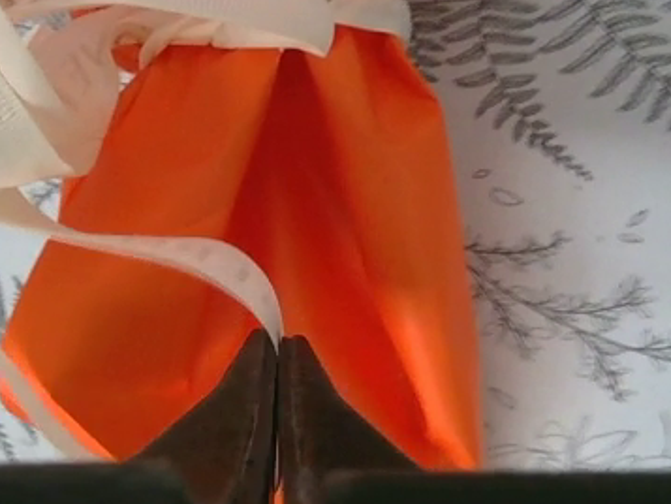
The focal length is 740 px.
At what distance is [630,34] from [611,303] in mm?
70

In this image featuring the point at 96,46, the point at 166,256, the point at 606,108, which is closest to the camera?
the point at 166,256

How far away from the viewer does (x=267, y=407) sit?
103 millimetres

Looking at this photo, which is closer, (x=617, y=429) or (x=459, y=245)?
(x=459, y=245)

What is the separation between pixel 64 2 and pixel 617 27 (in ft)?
0.436

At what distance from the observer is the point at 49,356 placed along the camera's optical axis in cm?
14.8

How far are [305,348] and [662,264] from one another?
0.368 ft

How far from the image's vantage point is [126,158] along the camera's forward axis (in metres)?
0.155

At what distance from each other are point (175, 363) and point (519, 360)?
105mm

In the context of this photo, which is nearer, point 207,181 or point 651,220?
point 207,181

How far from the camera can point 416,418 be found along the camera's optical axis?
0.177m

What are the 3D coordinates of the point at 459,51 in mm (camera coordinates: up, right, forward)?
(55, 34, 205)

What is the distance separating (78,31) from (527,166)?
0.396ft

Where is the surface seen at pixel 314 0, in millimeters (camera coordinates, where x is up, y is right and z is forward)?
(47, -4, 138)

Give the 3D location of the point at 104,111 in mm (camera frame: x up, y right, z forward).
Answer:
(31, -51, 160)

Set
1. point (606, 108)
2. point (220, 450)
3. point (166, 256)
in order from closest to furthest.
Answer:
point (220, 450) < point (166, 256) < point (606, 108)

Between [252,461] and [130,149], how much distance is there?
0.093 metres

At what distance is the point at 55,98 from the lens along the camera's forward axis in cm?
13.6

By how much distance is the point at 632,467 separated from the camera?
0.217 meters

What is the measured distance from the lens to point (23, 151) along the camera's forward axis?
0.130 m

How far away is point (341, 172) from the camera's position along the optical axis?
0.545 ft

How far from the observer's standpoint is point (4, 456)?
1.031ft

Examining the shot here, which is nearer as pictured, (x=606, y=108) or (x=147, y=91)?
(x=147, y=91)
